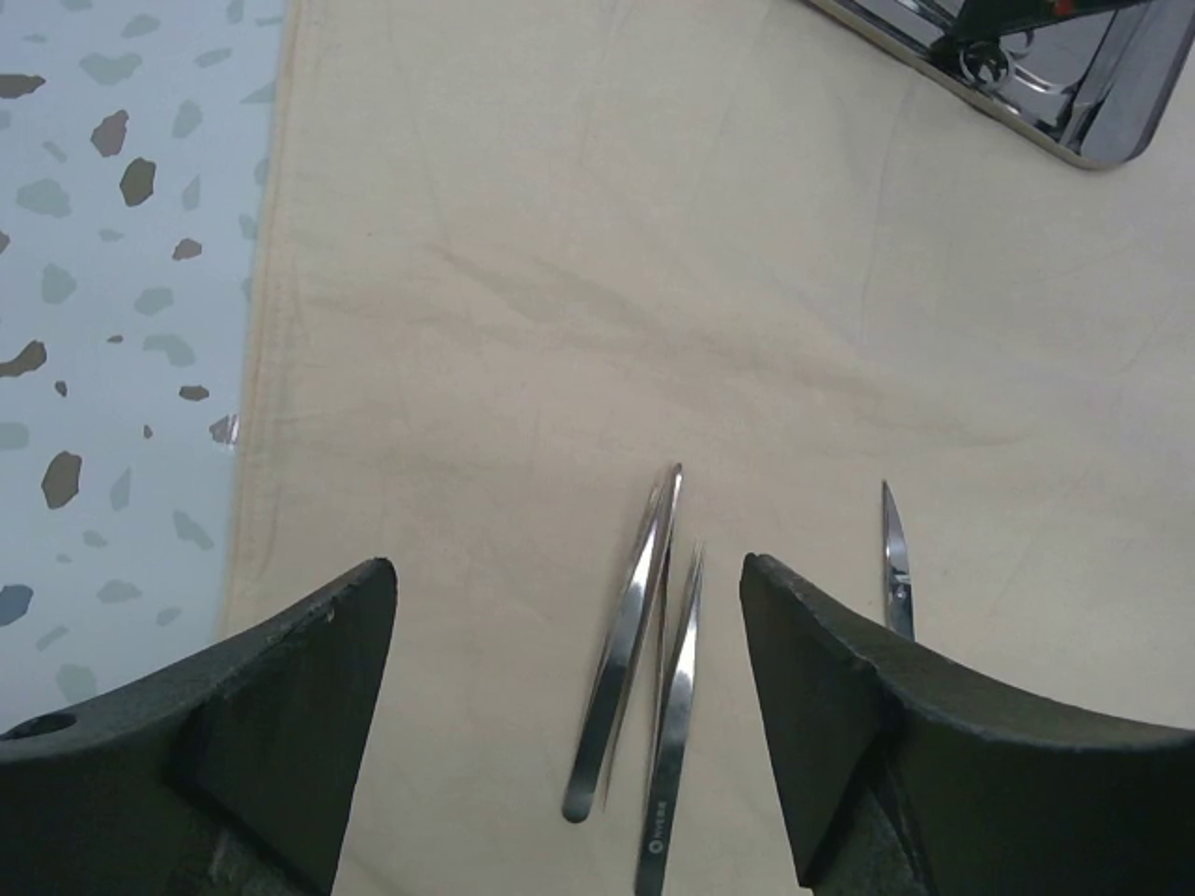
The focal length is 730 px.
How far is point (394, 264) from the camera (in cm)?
28.9
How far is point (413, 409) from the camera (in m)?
0.280
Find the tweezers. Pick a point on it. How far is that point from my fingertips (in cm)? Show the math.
Where the fingertips would meet: pixel (569, 574), depth ≈ 14.8 cm
Tweezers: pixel (648, 559), depth ≈ 28.0 cm
Forward = object depth − fingertip depth = 28.0 − 14.8 = 13.2 cm
Right of the fingertips ≈ 2.3 cm
Down from the fingertips ≈ 1.6 cm
Straight-line distance = √(forward² + right² + down²) = √(13.2² + 2.3² + 1.6²) = 13.5 cm
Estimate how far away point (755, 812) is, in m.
0.272
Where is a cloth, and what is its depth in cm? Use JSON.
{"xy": [587, 243], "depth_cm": 30.3}
